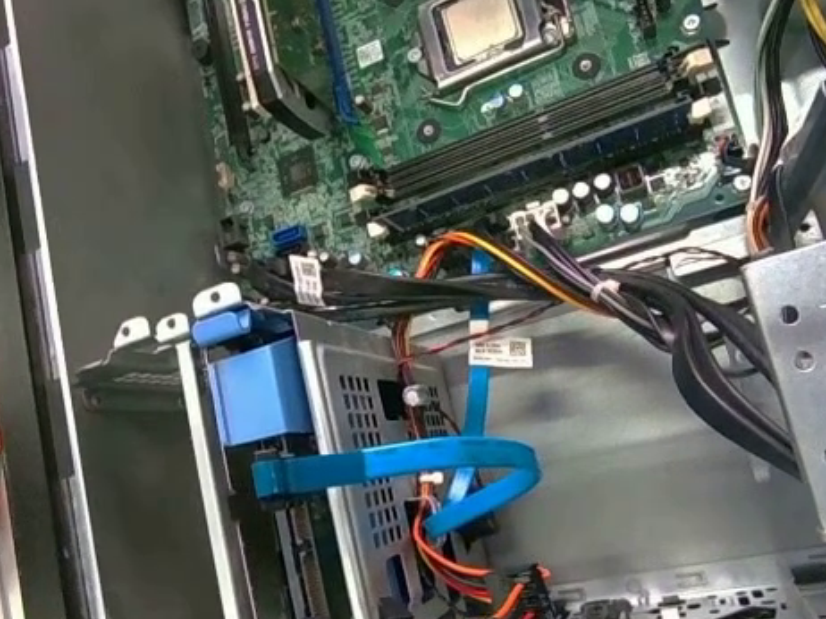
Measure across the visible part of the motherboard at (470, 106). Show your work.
True span ≈ 26.3 cm
Opposite edges: (208, 106), (730, 106)
Span in pixels = 730 - 208 = 522 px
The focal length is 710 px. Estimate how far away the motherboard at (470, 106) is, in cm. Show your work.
Distance from the camera = focal length * true span / span in pixels = 710 * 26.3 / 522 = 35.8 cm
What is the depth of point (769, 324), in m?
0.150
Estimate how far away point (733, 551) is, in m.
0.294
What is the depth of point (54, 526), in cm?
21.8
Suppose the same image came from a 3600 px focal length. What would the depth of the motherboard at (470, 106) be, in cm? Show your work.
Distance from the camera = focal length * true span / span in pixels = 3600 * 26.3 / 522 = 181.4 cm
